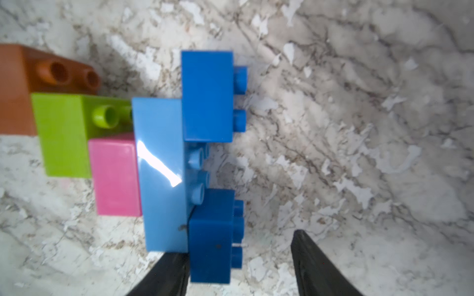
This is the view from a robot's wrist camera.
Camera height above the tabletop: 96 millimetres.
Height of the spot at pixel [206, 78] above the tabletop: 32 millimetres.
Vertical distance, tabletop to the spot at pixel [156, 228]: 32 millimetres.
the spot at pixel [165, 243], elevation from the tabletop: 32 millimetres.
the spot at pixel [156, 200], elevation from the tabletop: 32 millimetres.
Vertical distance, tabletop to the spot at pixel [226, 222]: 31 millimetres.
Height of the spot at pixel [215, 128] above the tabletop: 32 millimetres.
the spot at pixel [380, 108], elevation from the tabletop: 0 millimetres.
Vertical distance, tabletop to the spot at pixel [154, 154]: 32 millimetres.
